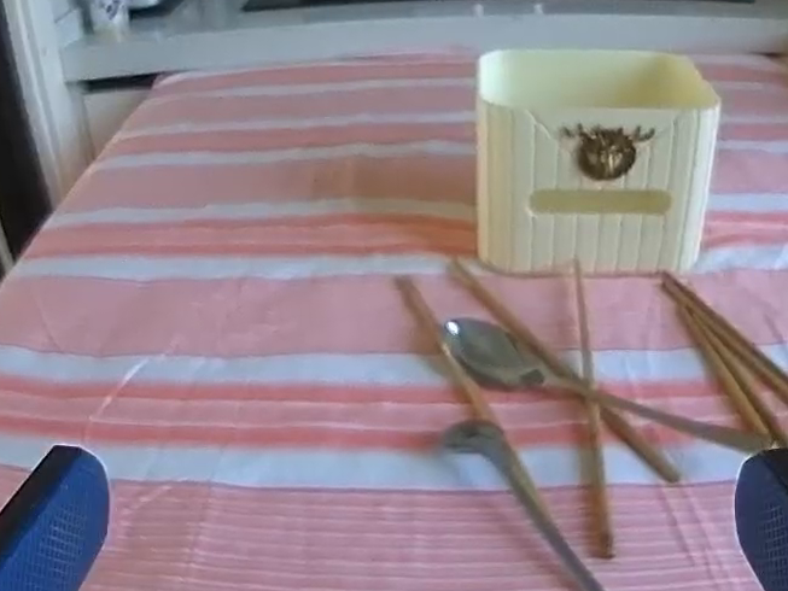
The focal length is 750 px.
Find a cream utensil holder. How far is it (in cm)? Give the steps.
Position in the image: (596, 147)
Edges: (478, 162), (712, 162)
Size in pixels = 712 − 478 = 234 px
Real size ≈ 15.4 cm
Depth = focal length × real size ÷ size in pixels = 750 × 15.4 ÷ 234 = 49.4 cm
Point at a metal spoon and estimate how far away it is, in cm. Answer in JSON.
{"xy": [470, 436], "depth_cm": 38.4}
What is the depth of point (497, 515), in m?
0.34
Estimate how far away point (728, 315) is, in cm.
46.1
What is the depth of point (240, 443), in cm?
38.3
